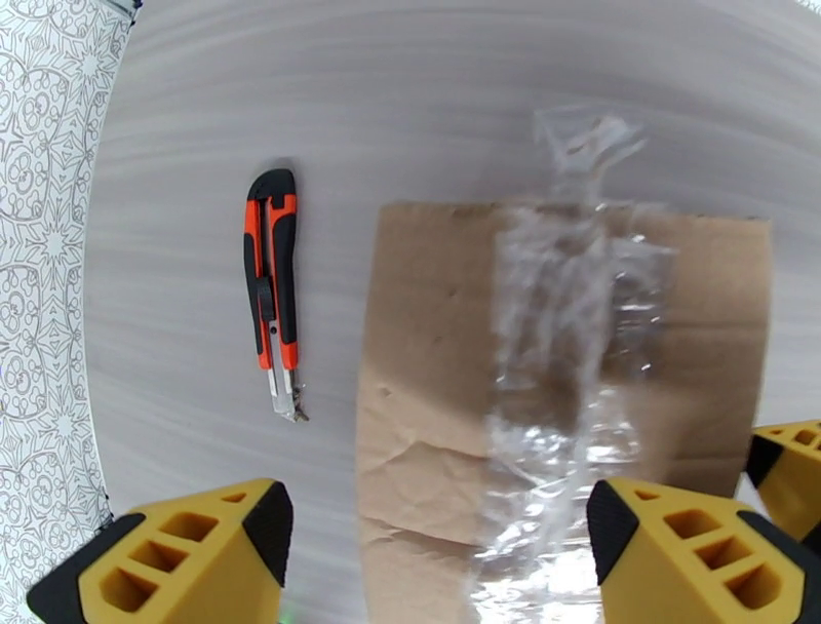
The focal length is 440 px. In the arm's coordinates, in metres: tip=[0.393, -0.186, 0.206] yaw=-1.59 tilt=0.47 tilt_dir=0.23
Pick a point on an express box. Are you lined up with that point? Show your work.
Express box: pixel (442, 348)
Going straight down, the gripper lands at: (454, 445)
Gap right in the image ≈ -0.005 m
Gap up in the image ≈ 0.031 m
Image right, in the arm's axes = (cos(yaw), sin(yaw)) = (cos(-1.59), sin(-1.59)) = (-0.019, -1.000)
Image up, in the arm's axes = (-sin(yaw), cos(yaw)) = (1.000, -0.019)
Move = gap right × image right + gap up × image up = -0.005 × (-0.019, -1.000) + 0.031 × (1.000, -0.019) = (0.031, 0.004) m
Goal = tip + move = (0.393, -0.186) + (0.031, 0.004) = (0.424, -0.182) m
Length of the move = √(0.031² + 0.004²) = 0.031 m
Lined up (within 0.02 m)? 0.031 ≥ 0.02, so no
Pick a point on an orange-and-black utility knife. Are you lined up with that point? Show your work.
Orange-and-black utility knife: pixel (272, 288)
Going straight down, the gripper lands at: (454, 445)
Gap right in the image ≈ -0.140 m
Gap up in the image ≈ 0.049 m
Image right, in the arm's axes = (cos(yaw), sin(yaw)) = (cos(-1.59), sin(-1.59)) = (-0.019, -1.000)
Image up, in the arm's axes = (-sin(yaw), cos(yaw)) = (1.000, -0.019)
Move = gap right × image right + gap up × image up = -0.140 × (-0.019, -1.000) + 0.049 × (1.000, -0.019) = (0.052, 0.139) m
Goal = tip + move = (0.393, -0.186) + (0.052, 0.139) = (0.445, -0.047) m
Length of the move = √(0.052² + 0.139²) = 0.148 m
Lined up (within 0.02 m)? 0.148 ≥ 0.02, so no
